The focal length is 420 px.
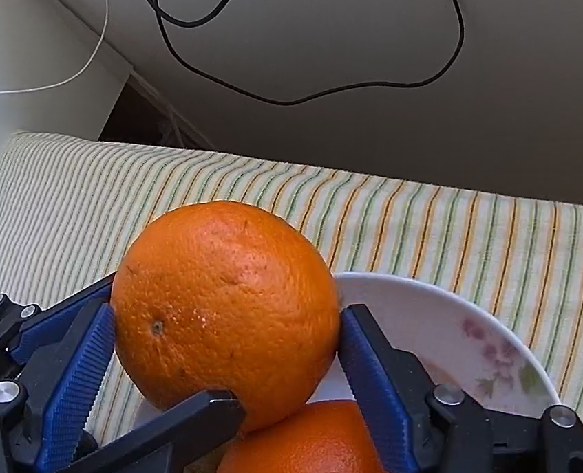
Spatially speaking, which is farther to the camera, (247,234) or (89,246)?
(89,246)

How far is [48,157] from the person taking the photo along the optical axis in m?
0.306

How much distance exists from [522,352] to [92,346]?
0.122m

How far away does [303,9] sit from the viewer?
325 millimetres

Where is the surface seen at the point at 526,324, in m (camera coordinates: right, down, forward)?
(0.090, 0.034, 0.141)

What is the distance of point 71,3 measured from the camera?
14.88 inches

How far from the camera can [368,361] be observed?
9.6cm

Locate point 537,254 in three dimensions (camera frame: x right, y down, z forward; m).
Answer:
(0.097, 0.009, 0.146)

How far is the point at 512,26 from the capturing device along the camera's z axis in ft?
0.884

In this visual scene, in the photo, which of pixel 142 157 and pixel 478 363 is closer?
pixel 478 363

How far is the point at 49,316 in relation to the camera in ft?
0.411

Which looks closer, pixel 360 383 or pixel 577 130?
pixel 360 383

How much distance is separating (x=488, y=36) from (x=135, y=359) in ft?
1.101

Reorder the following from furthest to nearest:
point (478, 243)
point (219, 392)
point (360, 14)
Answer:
point (360, 14)
point (478, 243)
point (219, 392)

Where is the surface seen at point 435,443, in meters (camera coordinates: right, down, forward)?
(0.028, 0.039, 0.070)

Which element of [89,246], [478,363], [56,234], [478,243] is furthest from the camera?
[56,234]

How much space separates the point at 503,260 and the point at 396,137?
0.345 m

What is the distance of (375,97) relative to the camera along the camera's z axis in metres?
0.418

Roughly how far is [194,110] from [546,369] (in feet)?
1.766

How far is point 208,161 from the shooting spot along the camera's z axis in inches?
9.40

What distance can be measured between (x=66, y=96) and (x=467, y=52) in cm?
43.8

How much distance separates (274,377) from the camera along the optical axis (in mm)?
100

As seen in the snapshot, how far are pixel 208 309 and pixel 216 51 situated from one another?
15.26 inches
